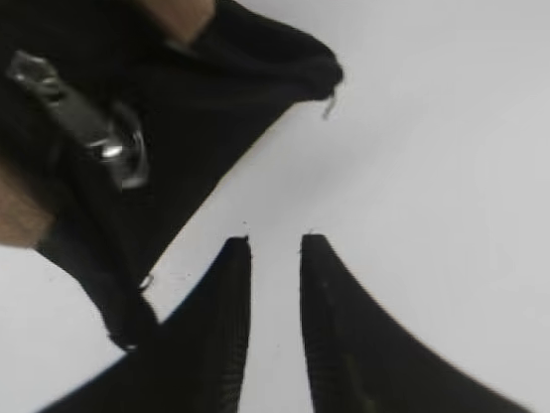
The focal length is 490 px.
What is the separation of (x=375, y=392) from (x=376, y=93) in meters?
0.270

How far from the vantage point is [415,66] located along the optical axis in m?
0.311

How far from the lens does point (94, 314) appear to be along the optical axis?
0.309 meters

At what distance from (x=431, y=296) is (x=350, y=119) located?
0.141 m

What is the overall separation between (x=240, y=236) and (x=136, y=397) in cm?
25.3

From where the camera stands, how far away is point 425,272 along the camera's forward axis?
34.6cm

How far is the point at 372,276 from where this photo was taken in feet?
1.113

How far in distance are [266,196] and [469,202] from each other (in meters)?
0.144

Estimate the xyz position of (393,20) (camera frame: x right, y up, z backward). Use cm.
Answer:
(7.5, 11.8, -30.2)

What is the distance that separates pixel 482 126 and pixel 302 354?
199 mm

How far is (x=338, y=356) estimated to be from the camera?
74mm

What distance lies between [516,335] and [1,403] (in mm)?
355

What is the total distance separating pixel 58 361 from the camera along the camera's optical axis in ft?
1.019

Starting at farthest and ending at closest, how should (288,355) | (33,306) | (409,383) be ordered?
(288,355)
(33,306)
(409,383)

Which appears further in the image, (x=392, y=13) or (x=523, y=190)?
(x=523, y=190)

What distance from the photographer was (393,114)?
1.036 feet

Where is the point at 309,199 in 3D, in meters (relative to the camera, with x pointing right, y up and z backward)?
(0.022, 0.005, -0.318)

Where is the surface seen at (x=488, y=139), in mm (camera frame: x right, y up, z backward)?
(147, 46, -333)

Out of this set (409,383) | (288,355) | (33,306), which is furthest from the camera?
(288,355)

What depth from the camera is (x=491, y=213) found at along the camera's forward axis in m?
0.346

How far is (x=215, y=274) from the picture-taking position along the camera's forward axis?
0.098 meters

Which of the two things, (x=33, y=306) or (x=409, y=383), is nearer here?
(x=409, y=383)
